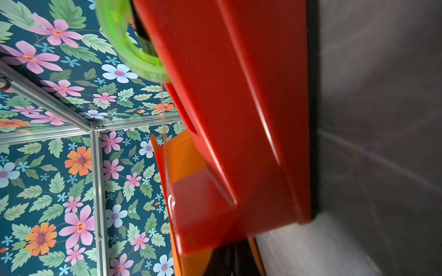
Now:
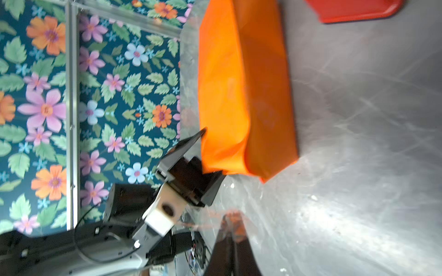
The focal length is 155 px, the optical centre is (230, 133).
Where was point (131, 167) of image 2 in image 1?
[158, 261]
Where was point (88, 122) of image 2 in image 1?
[115, 226]
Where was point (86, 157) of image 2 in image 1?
[116, 263]
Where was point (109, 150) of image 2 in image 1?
[135, 249]
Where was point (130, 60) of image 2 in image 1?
[144, 155]
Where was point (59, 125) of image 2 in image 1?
[91, 237]
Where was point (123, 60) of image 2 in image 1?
[138, 158]
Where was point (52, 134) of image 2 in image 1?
[86, 249]
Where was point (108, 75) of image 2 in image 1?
[128, 176]
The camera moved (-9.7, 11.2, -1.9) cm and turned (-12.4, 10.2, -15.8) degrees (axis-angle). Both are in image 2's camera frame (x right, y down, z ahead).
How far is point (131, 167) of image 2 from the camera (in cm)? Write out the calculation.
Same point in image 1: (158, 261)
Lens distortion: small, but non-square pixels can throw off triangulation
Depth ≈ 69.3 cm
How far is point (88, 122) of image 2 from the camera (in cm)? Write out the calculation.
Same point in image 1: (115, 226)
Lens distortion: small, but non-square pixels can throw off triangulation
Depth ≈ 61.1 cm
